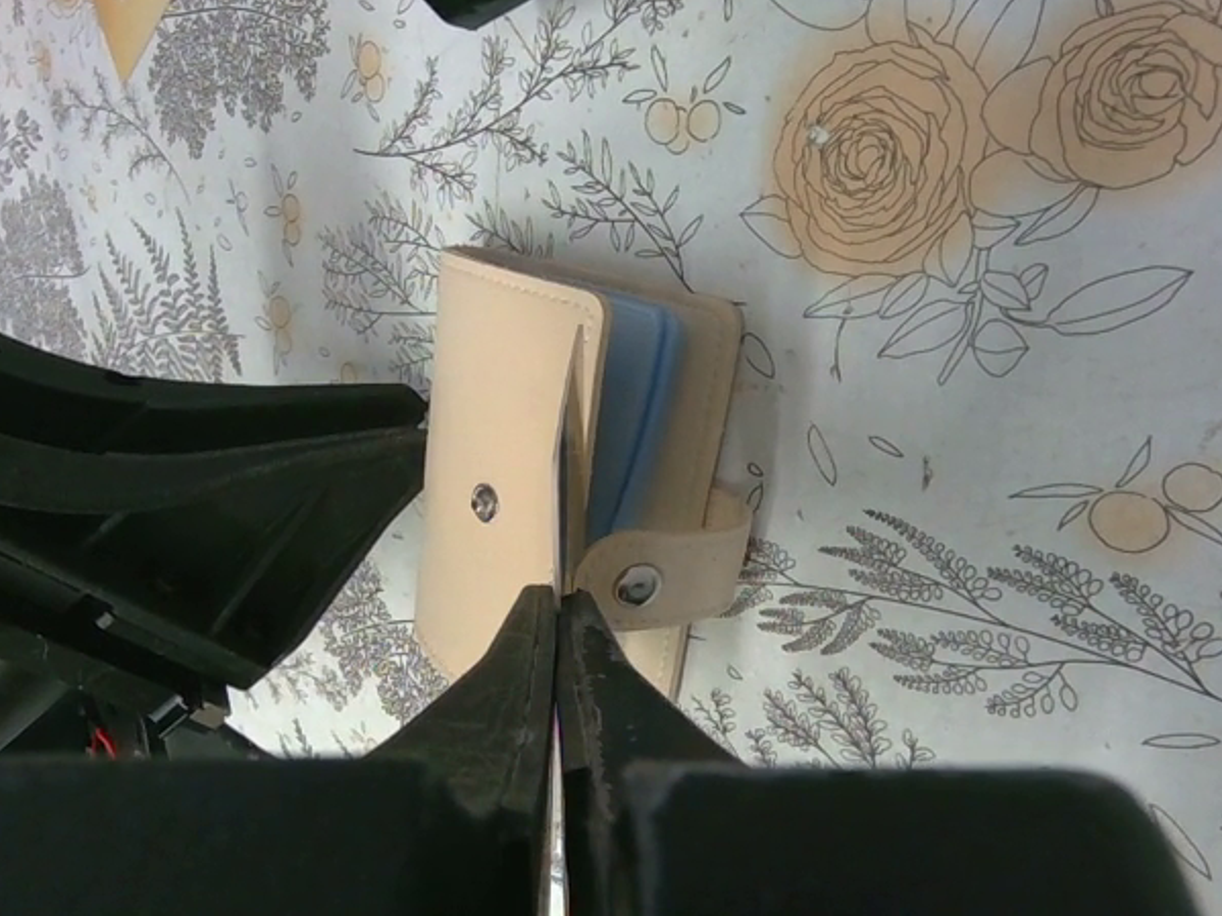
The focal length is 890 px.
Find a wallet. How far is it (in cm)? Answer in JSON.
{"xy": [584, 366], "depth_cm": 17.1}
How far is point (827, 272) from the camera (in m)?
0.172
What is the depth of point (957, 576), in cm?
16.8
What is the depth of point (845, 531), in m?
0.181
